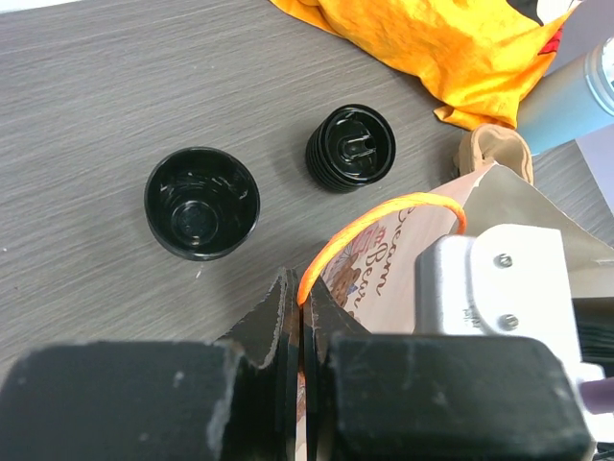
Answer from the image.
Question: Compute the depth of pixel x=419, y=141 in camera coordinates. In meters, please. Tell me briefly.
Answer: Roughly 0.537 m.

Question: Pixel x=516, y=56 vs pixel x=155, y=108: is the first one nearer the camera? (yes/no)
Answer: No.

Question: Say the depth of pixel x=183, y=174. In meters, please. Answer in a sentence.
Answer: It's about 0.325 m away.

